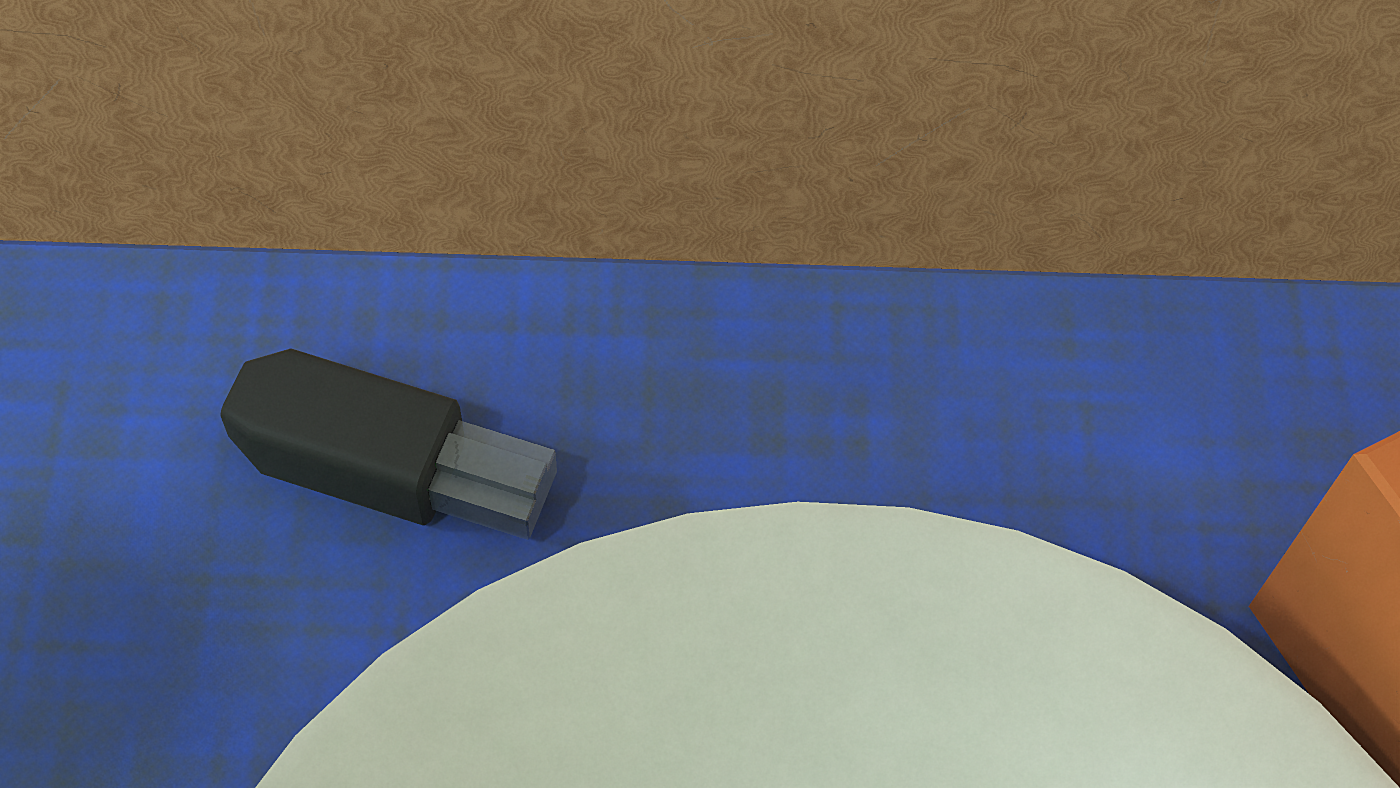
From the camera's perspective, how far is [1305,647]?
28.5 cm

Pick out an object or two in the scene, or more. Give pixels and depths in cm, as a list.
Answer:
- plug (382, 444): 28.9 cm

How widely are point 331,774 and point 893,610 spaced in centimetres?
7.6

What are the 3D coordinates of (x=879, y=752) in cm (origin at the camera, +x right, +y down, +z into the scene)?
(2.4, 4.8, 27.7)

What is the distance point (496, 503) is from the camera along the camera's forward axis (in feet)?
0.95

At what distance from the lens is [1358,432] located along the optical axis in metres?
0.31

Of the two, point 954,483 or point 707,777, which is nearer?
point 707,777

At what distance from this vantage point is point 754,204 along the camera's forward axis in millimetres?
890

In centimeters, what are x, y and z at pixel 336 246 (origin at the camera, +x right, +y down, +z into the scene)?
(-16.2, -6.6, 92.6)

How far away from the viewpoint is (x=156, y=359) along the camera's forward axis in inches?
12.22

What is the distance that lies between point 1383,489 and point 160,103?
667 millimetres

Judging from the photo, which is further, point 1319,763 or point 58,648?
point 58,648

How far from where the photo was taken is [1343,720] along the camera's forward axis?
0.28 meters

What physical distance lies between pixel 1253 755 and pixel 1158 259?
67.8 cm

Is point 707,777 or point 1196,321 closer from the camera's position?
point 707,777

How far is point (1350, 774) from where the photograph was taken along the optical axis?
0.26 meters

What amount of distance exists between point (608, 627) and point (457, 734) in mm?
24

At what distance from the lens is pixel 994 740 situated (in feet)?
0.90
